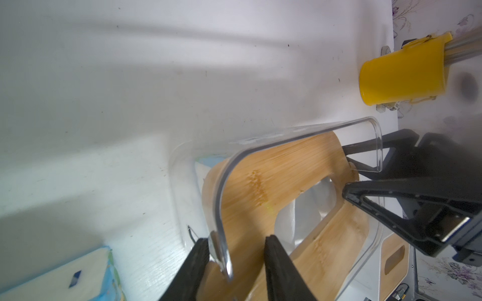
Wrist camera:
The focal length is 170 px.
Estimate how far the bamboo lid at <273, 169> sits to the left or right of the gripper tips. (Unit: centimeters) Right: 2.4 centimeters.
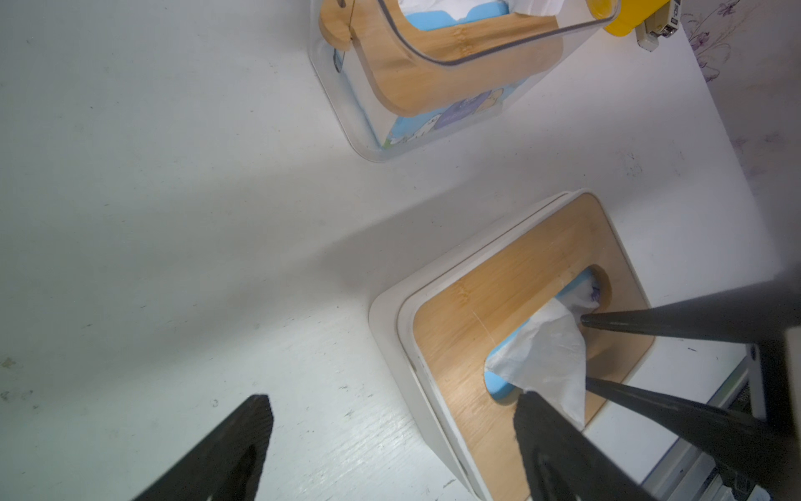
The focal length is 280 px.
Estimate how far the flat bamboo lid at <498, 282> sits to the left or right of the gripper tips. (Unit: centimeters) Right: 6.0 centimeters.
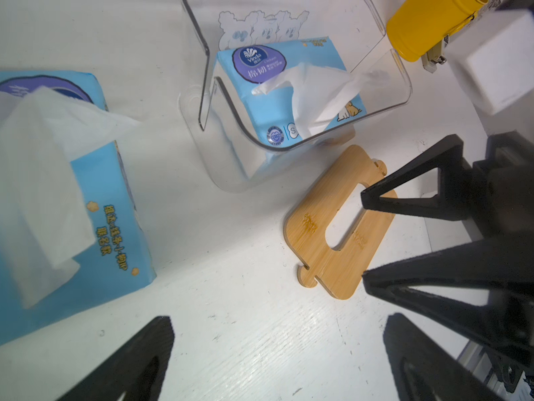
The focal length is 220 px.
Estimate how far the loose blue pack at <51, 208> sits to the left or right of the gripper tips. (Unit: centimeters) Left: 8.0 centimeters.
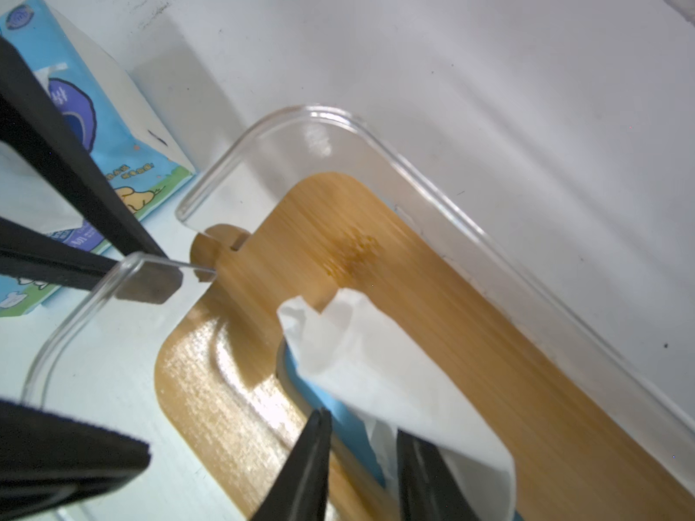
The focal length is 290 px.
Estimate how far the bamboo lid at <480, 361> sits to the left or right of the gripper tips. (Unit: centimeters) Right: 4.0 centimeters.
